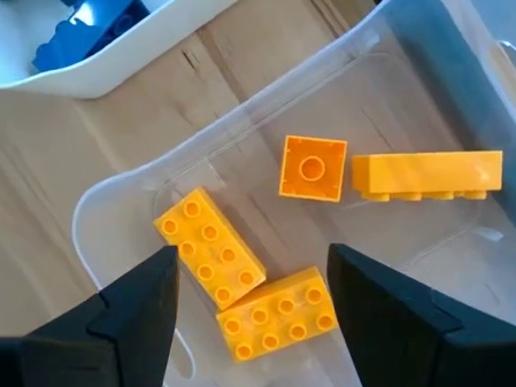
Viewed from the camera, which direction does the orange-yellow block seen at (282, 315) move if it trades places with the yellow block seen at (195, 229): right or left?
Left.

Rotate the picture so its left edge becomes the top. Is the yellow block seen at (195, 229) now below or above the orange-yellow block seen at (282, 315)?
Above.

Does moving the blue block seen at (112, 9) to the image centre require decreasing its x-coordinate?
No.

Gust hitting the blue block seen at (112, 9) on its outward-facing side: would it move right or left in the photo?
Right.

